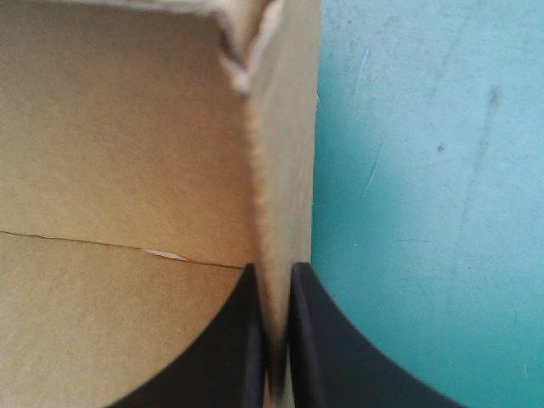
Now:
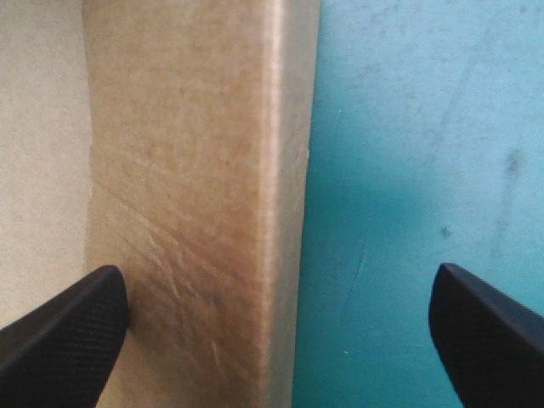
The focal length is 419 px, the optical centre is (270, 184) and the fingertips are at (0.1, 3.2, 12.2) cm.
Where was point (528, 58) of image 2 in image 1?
[509, 17]
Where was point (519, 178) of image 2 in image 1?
[498, 108]
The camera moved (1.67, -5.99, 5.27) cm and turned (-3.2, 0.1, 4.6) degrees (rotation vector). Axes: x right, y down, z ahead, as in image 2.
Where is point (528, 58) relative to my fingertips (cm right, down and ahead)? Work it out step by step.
Match in image 1: (509, 17)
Lens distortion: small
Without the rotation = (509, 17) rotated by (3.2, -0.1, -4.6) degrees = (499, -30)
Disparity in y = -30 - 58 = -88 px
Pixels from centre = -30 - 184 = -214 px
Depth = (focal length * move down - pixels from centre * move ahead) / disparity = (419 * (-5.99) - (-214) * 5.27) / (-88) = (-2509.81 - (-1127.78)) / (-88) = -1382.03 / (-88) = 15.7 cm
Right of the camera ≈ 9.5 cm
Down from the camera ≈ -4.7 cm
From the fingertips = (right, down, depth) - fingertips = (9.5, -4.7, 15.7) - (0.1, 3.2, 12.2) = (9.4, -7.9, 3.5) cm
Would closing now pinch that exact spot? no
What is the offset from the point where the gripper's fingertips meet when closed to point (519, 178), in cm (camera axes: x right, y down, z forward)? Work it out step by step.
Match in image 1: (498, 108)
Lens distortion: small
Without the rotation = (498, 108) rotated by (3.2, -0.1, -4.6) degrees = (492, 65)
Disparity in y = 65 - 178 = -113 px
Pixels from centre = 65 - 184 = -119 px
Depth = (focal length * move down - pixels from centre * move ahead) / disparity = (419 * (-5.99) - (-119) * 5.27) / (-113) = (-2509.81 - (-627.13)) / (-113) = -1882.68 / (-113) = 16.7 cm
Right of the camera ≈ 9.8 cm
Down from the camera ≈ -0.2 cm
From the fingertips = (right, down, depth) - fingertips = (9.8, -0.2, 16.7) - (0.1, 3.2, 12.2) = (9.7, -3.4, 4.5) cm
Would closing now pinch that exact spot? no
